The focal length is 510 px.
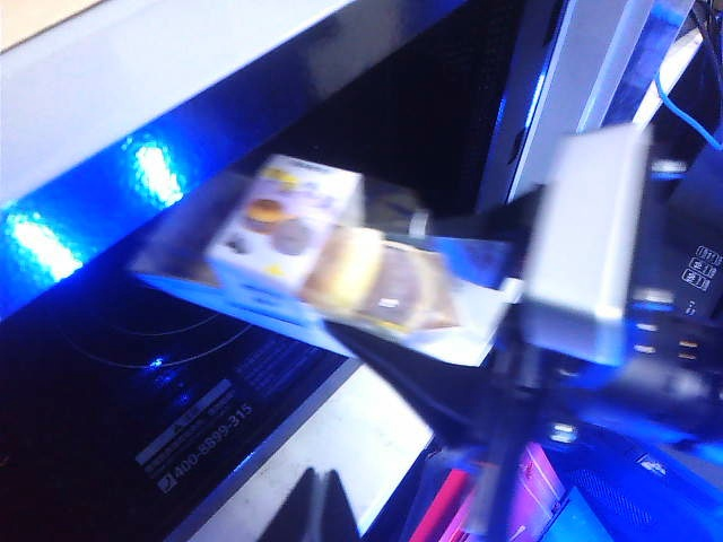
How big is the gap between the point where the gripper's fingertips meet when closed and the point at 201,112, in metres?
0.083

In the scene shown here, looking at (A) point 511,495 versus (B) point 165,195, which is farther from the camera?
(A) point 511,495

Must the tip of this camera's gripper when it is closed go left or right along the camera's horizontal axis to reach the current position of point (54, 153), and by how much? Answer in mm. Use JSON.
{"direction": "left", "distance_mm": 50}

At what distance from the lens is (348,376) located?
33.1 cm

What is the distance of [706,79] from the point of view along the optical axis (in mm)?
611

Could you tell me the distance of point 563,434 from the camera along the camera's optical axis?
203 mm

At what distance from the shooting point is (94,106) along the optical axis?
104mm

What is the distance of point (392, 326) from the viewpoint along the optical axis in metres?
0.213

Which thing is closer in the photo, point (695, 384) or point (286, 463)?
point (695, 384)

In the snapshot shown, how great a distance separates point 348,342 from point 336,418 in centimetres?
12.4

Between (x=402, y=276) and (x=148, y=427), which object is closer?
(x=402, y=276)

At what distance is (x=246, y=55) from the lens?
0.117 meters

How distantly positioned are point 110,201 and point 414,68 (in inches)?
8.34

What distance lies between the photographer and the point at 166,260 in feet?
0.754

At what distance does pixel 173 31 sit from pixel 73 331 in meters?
0.264

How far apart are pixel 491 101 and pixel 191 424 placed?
0.789 feet

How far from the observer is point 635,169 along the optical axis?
0.462ft

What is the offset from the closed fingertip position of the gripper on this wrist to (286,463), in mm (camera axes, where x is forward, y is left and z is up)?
(213, 41, -77)

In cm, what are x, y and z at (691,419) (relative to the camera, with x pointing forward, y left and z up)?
(19.5, -12.2, -5.6)

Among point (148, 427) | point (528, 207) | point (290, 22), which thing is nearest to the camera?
point (290, 22)

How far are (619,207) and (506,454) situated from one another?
95mm

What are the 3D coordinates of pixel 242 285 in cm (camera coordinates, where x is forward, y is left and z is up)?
(22.1, 5.6, -0.6)

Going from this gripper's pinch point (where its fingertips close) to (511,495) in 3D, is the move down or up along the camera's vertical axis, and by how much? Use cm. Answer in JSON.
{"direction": "down", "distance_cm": 4.1}

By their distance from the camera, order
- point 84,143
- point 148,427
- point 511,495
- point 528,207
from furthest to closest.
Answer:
point 148,427
point 528,207
point 511,495
point 84,143

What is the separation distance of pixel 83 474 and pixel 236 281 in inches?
5.88

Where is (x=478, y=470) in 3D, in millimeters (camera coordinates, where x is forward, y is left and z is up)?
(185, -39, -71)

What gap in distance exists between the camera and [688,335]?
0.647ft
